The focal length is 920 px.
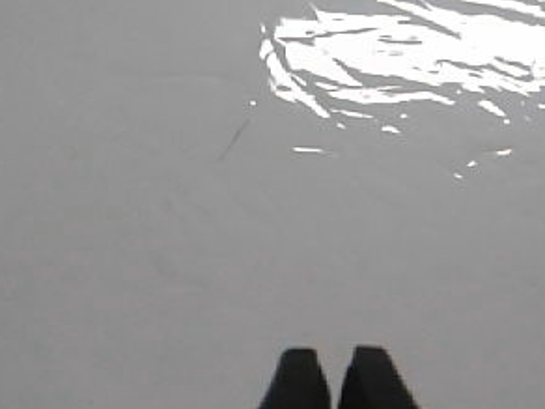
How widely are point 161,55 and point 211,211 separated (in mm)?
57

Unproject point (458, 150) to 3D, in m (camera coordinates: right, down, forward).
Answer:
(0.062, -0.018, 0.301)

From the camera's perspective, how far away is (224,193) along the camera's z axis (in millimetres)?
292

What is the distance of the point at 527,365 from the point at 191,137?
127mm

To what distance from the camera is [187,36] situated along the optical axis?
1.015 ft

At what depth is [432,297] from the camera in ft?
0.934

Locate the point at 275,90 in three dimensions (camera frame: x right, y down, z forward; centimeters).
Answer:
(0.1, -3.8, 30.4)

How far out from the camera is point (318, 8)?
315 mm

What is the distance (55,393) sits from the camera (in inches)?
10.72

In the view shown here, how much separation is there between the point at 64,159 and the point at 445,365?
0.134 m

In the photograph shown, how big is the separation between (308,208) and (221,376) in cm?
5.8

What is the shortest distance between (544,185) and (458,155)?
30 mm

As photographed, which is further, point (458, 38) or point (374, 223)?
point (458, 38)

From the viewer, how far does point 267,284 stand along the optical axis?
284mm

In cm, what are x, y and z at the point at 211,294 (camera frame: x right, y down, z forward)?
(-1.8, 2.7, 28.2)

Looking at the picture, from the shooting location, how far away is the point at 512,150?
11.87 inches

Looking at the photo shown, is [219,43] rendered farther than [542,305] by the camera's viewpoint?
Yes

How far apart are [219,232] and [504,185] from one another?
0.094 meters

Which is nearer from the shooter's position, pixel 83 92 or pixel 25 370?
pixel 25 370

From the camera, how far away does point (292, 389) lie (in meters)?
0.100

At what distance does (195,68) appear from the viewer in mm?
306
